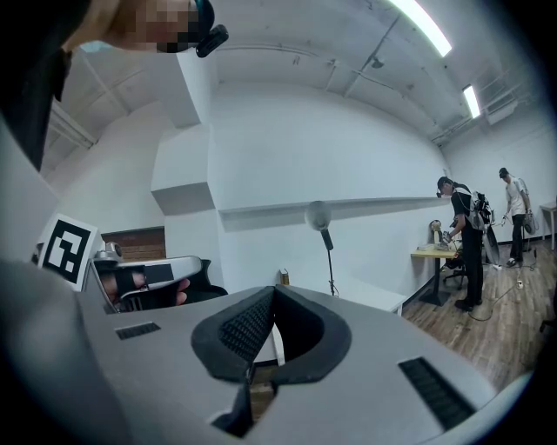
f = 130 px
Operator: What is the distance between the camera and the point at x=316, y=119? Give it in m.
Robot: Around 1.143 m.
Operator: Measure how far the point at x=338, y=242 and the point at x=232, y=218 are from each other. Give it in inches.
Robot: The distance is about 37.1 in.
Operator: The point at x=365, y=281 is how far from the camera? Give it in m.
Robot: It's about 1.118 m away.
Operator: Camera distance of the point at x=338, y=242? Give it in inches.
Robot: 44.5 in or so.
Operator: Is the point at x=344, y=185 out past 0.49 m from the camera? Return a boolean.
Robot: True
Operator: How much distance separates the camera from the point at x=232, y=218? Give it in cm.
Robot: Looks like 102.2 cm.
